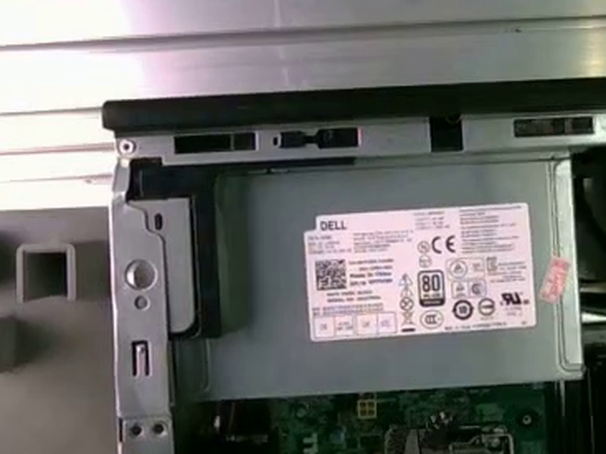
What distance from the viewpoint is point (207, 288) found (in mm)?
218

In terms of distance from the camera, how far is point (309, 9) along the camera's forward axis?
38.0cm

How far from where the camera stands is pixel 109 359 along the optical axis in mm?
387

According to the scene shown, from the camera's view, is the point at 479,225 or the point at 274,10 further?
the point at 274,10

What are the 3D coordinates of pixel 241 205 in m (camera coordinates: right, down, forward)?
(-0.020, -0.007, 0.227)

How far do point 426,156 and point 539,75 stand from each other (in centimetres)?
19.2

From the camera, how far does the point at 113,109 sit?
21.6cm

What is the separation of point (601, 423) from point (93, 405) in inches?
11.20

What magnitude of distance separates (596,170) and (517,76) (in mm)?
72

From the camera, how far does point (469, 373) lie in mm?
221

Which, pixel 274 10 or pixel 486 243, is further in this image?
pixel 274 10

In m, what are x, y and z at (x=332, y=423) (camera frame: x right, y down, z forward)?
(0.017, 0.109, 0.368)

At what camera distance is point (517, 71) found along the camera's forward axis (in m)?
0.370

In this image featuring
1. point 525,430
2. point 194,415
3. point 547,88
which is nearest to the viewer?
point 547,88

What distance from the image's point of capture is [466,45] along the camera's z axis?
372 millimetres

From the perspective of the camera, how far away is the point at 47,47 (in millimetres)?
394

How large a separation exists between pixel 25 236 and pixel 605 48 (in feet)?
1.157

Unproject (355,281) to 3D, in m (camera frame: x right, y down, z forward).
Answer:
(0.018, 0.018, 0.224)

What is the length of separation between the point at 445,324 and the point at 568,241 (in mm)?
51

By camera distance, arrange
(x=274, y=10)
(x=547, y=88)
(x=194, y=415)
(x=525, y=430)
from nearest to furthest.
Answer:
(x=547, y=88) → (x=194, y=415) → (x=525, y=430) → (x=274, y=10)

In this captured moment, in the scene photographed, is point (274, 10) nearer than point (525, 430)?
No

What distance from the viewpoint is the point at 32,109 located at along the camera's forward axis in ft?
1.296

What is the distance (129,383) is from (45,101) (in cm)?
23.5
